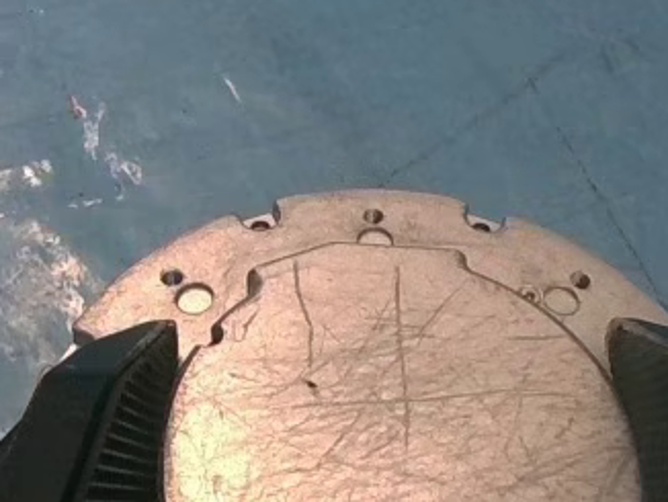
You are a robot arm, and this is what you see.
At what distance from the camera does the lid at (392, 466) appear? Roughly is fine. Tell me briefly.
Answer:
The camera is 91 mm from the lid at (392, 466).
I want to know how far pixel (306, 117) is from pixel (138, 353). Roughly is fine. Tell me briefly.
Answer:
Looks like 105 mm.
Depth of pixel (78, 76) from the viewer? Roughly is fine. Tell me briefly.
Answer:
Roughly 188 mm.
